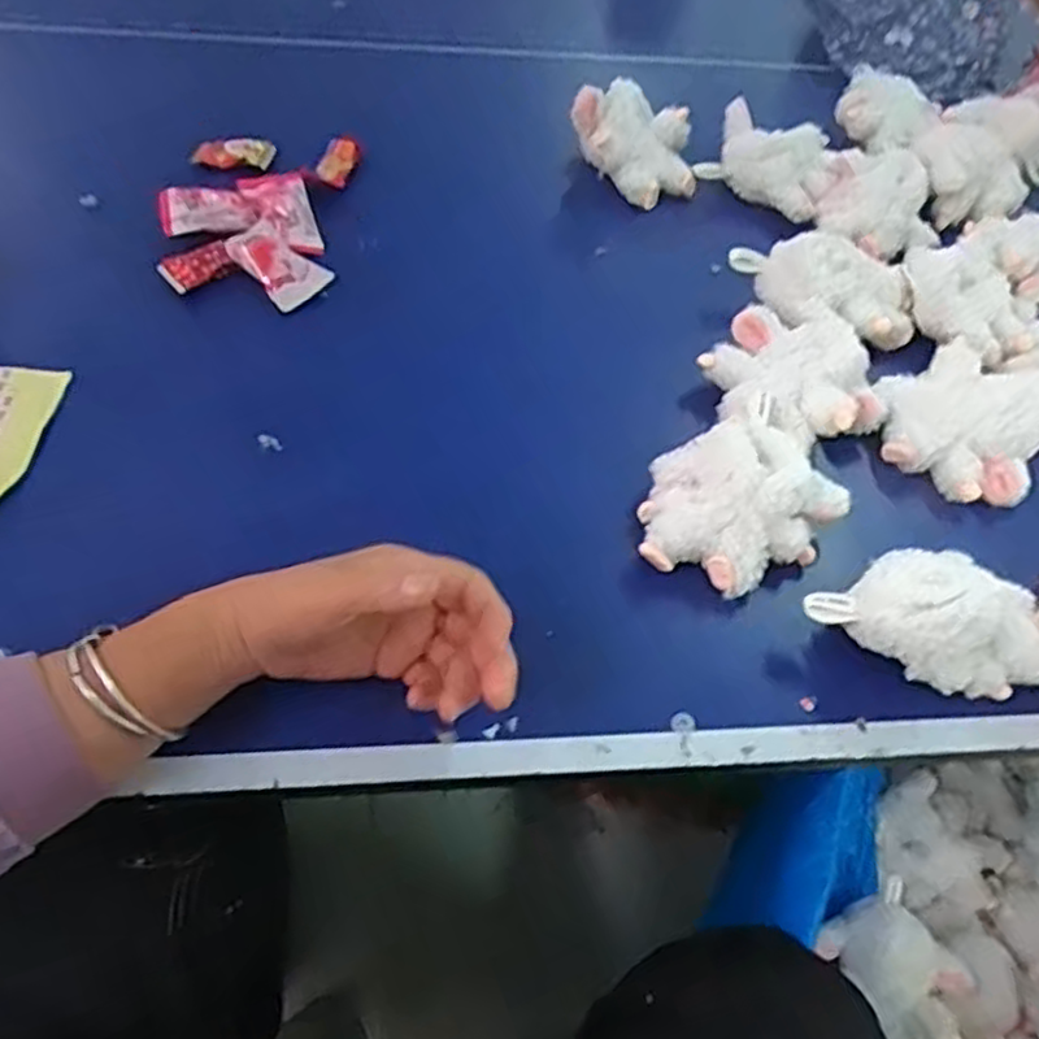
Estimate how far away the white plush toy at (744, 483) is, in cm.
53.4
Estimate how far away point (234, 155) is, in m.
0.718
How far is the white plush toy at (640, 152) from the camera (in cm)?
76.0
